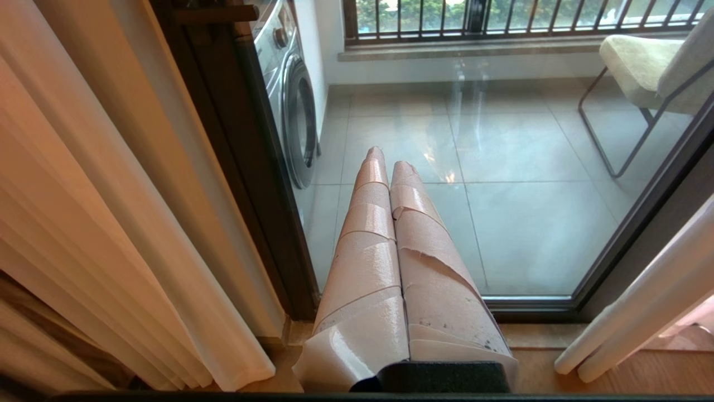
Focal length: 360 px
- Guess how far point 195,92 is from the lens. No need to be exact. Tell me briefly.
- About 643 mm.
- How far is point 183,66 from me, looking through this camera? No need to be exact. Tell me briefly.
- 609 mm from the camera.
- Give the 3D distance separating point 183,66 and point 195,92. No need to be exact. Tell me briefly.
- About 48 mm apart.
